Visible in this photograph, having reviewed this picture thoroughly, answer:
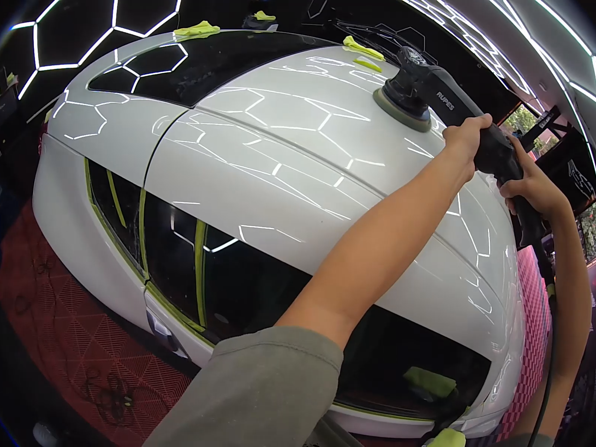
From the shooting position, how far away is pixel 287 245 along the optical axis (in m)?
0.286

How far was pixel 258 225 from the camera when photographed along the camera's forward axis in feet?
0.942

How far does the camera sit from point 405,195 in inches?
7.61

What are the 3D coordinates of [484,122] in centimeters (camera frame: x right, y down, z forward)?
(25.6, -14.3, 21.2)

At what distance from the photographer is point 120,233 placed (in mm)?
371

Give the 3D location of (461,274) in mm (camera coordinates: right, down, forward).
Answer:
(308, 94, 342)

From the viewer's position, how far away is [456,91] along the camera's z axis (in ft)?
0.832

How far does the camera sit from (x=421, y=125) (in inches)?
15.18

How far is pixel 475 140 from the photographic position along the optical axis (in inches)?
8.23

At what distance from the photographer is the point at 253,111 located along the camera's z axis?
141.4 centimetres

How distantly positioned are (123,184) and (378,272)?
1.286ft

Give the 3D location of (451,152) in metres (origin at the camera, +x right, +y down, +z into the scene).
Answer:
(0.173, -0.082, 0.206)

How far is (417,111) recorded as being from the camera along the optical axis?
0.366 metres
